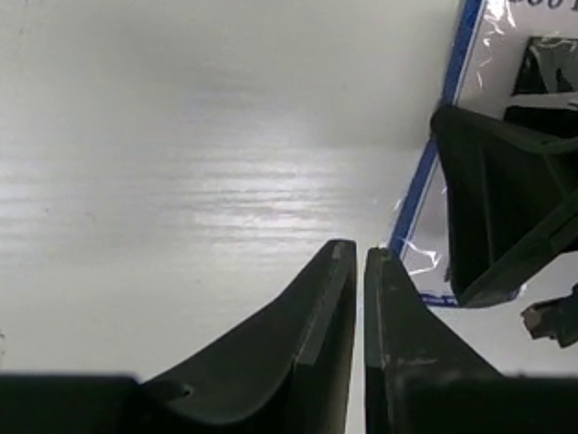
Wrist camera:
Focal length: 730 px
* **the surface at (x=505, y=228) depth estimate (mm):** 238
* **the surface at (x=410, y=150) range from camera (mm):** 282
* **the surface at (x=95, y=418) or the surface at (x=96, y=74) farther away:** surface at (x=96, y=74)
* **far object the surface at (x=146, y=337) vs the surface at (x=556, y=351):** surface at (x=556, y=351)
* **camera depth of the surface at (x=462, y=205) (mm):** 263
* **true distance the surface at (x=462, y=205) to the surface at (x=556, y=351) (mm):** 165
